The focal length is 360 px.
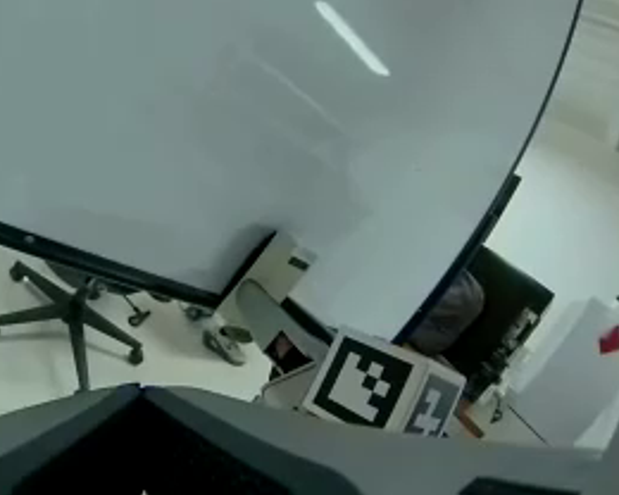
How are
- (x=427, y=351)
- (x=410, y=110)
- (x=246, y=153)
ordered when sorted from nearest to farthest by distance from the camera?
(x=246, y=153)
(x=410, y=110)
(x=427, y=351)

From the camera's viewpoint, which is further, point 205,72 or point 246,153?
point 246,153

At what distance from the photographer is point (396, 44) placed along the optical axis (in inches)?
14.42

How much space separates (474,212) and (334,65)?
1.604 feet

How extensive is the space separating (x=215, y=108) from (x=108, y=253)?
155 millimetres

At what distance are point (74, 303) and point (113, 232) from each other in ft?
3.732

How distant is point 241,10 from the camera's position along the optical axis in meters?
0.242

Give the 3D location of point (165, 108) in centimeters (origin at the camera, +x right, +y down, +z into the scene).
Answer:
(-10.2, -10.5, 24.3)

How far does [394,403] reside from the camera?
0.838 ft

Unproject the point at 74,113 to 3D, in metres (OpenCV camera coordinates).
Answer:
(-0.154, -0.093, 0.199)

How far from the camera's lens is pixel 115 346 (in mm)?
1384

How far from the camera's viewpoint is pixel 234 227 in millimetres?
351

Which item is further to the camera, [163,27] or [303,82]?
[303,82]

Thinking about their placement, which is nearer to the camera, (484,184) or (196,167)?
(196,167)

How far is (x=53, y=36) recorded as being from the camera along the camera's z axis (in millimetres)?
164

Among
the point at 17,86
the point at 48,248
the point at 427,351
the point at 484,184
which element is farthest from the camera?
the point at 427,351

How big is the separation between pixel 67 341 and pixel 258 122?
1.317 metres

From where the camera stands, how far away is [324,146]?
37.1 cm

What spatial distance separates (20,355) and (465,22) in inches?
56.86

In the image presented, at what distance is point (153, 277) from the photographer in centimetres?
31.8

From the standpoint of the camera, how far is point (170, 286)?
0.336 meters

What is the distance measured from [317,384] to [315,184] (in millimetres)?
200

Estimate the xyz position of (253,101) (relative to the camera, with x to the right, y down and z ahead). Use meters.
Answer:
(-0.041, -0.122, 0.290)
